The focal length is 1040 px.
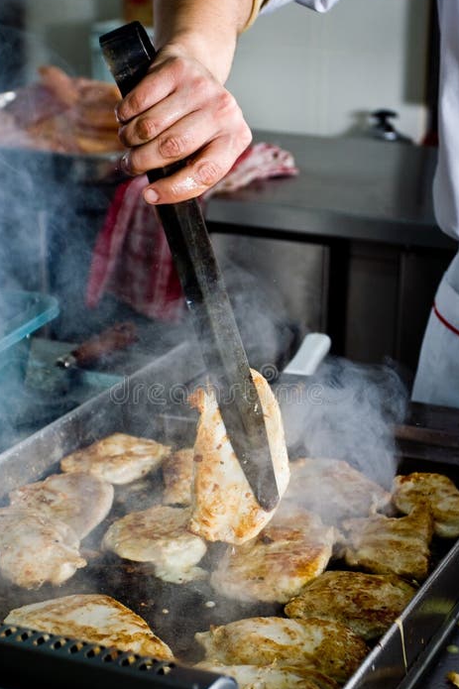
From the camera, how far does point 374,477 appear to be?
2.41 metres

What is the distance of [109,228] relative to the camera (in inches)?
171

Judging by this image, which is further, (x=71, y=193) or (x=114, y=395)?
(x=71, y=193)

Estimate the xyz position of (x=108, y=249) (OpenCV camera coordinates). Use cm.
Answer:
(-50, -39, 433)

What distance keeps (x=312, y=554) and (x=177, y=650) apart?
374 millimetres

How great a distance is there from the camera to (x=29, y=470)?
7.55ft

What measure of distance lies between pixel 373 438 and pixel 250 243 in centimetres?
223

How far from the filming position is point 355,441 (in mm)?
2480

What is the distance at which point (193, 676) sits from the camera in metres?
1.21

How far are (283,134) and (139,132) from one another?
425 centimetres

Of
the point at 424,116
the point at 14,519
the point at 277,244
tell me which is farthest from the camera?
the point at 424,116

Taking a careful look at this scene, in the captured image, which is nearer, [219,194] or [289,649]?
[289,649]

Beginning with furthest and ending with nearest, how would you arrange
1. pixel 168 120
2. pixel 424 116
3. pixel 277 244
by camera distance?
1. pixel 424 116
2. pixel 277 244
3. pixel 168 120

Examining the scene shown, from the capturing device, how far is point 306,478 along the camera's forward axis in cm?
235

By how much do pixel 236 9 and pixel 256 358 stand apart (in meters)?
0.89

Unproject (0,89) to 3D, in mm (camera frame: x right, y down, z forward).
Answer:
(-1290, -1434, 5928)

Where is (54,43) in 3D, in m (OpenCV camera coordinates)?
(-1.18, -2.03, 7.12)

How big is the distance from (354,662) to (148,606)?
0.44 m

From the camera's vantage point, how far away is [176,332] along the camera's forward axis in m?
2.88

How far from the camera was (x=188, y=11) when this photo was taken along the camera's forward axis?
2.30 m

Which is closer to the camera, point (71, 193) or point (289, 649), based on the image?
point (289, 649)

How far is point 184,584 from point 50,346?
3.29 ft

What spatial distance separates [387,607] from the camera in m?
1.88
